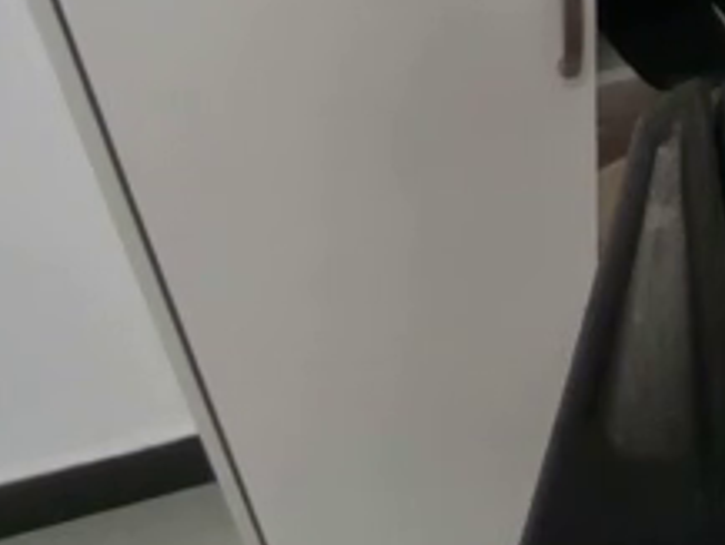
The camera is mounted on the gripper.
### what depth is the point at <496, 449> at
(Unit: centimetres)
Maybe 75 cm.

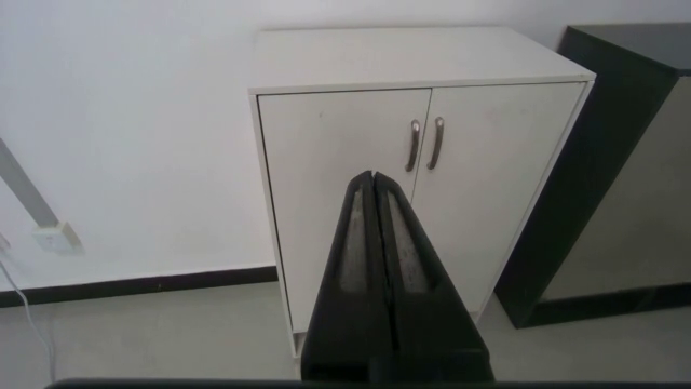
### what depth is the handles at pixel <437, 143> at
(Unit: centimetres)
Maybe 53 cm.

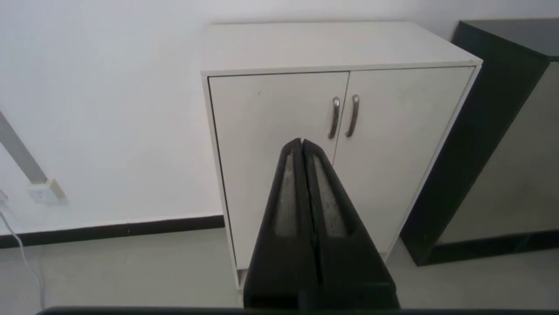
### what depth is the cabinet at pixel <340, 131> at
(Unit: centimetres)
Maybe 55 cm.

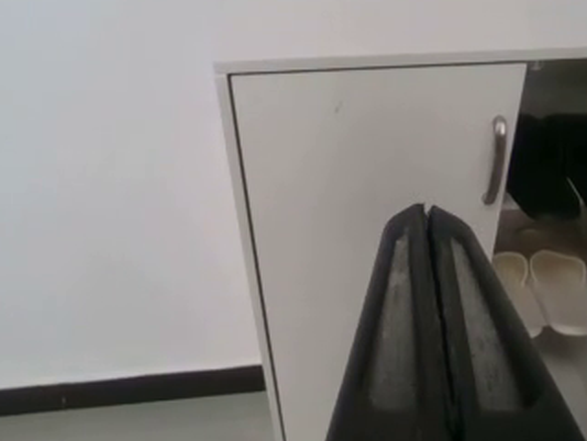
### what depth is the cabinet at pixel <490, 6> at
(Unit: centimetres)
Maybe 53 cm.

